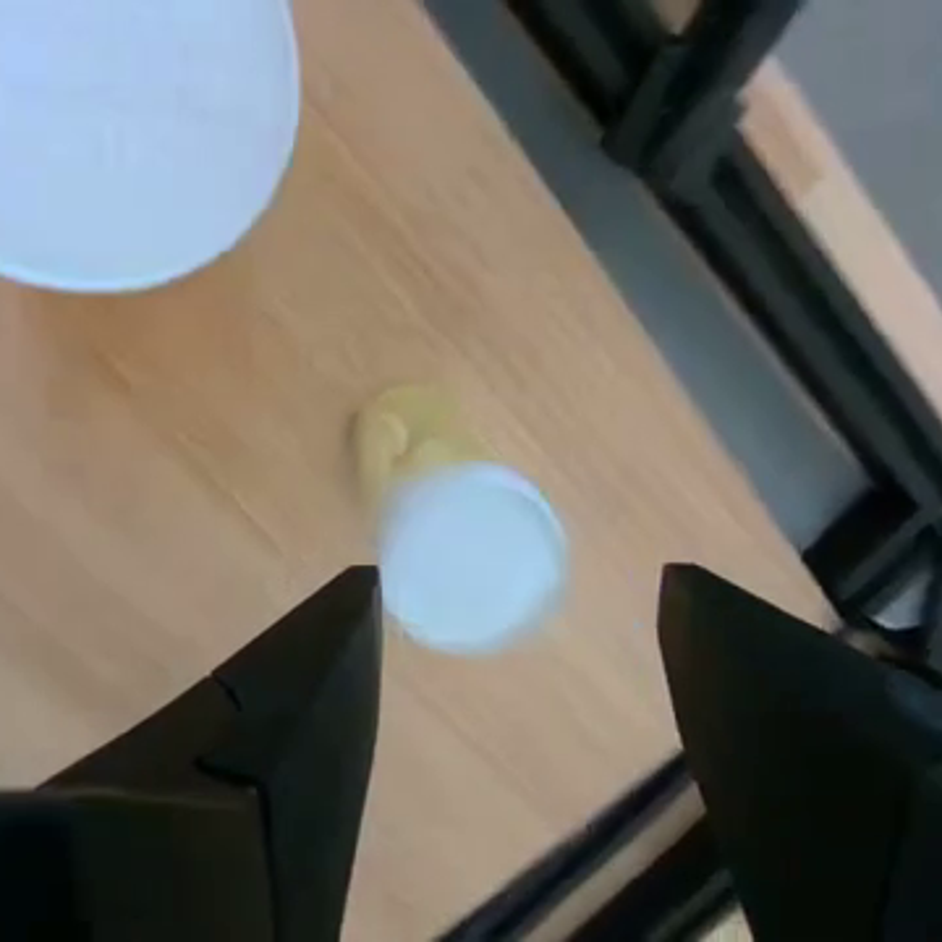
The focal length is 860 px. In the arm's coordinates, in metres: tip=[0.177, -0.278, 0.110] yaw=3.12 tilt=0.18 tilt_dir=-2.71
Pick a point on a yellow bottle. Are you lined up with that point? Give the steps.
Yellow bottle: at (467, 553)
Spot straight below the gripper: (524, 585)
Offset right in the image ~ -0.009 m
Offset up in the image ~ 0.006 m
Image right, in the arm's axes = (cos(yaw), sin(yaw)) = (cos(3.12), sin(3.12)) = (-1.000, 0.022)
Image up, in the arm's axes = (-sin(yaw), cos(yaw)) = (-0.022, -1.000)
Move = offset right * image right + offset up * image up = -0.009 * (-1.000, 0.022) + 0.006 * (-0.022, -1.000) = (0.009, -0.006) m
Goal = tip + move = (0.177, -0.278) + (0.009, -0.006) = (0.186, -0.284) m
Distance to move = sqrt(0.009**2 + (-0.006)**2) = 0.011 m
Lined up (within 0.02 m)? 0.011 < 0.02, so yes
